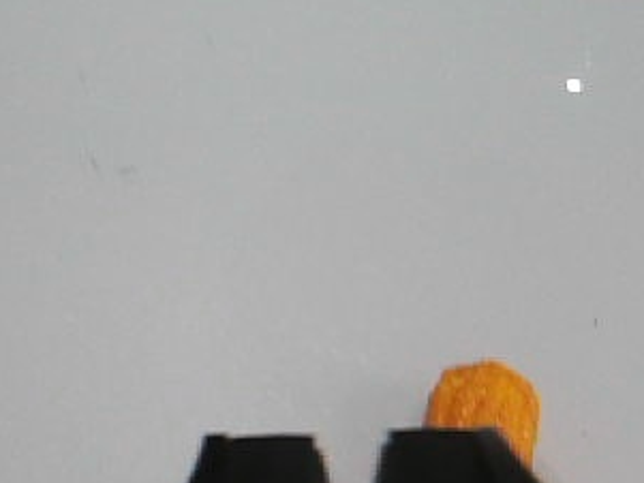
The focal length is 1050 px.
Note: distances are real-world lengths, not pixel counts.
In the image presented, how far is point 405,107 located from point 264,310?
0.172 meters

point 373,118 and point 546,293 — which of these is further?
point 373,118

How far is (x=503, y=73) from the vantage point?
0.638 metres

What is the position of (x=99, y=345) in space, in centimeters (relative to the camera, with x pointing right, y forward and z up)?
(-10.8, 51.3, -5.0)

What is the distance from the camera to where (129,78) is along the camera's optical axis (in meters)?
0.670

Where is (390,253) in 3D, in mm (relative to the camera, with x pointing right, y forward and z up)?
(35, 540, -6)

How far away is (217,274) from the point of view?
54.0cm

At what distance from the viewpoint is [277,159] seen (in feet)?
1.972

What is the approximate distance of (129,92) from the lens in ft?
2.163

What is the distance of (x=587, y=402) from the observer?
1.524ft

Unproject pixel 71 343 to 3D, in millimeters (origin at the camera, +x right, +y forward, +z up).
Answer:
(-122, 516, -49)

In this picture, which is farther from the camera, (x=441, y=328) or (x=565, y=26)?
(x=565, y=26)

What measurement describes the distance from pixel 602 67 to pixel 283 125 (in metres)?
0.195

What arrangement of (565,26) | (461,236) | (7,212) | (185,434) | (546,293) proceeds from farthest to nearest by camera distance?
(565,26), (7,212), (461,236), (546,293), (185,434)

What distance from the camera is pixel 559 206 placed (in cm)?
55.2

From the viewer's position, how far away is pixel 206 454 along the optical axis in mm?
109

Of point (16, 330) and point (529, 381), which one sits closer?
point (529, 381)

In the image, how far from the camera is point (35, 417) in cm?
48.5

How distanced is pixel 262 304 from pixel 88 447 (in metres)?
0.108

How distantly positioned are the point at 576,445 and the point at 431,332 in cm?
8.8

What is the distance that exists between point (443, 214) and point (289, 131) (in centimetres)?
11.5

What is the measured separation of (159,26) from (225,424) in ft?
1.095

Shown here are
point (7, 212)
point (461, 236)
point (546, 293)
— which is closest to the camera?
point (546, 293)
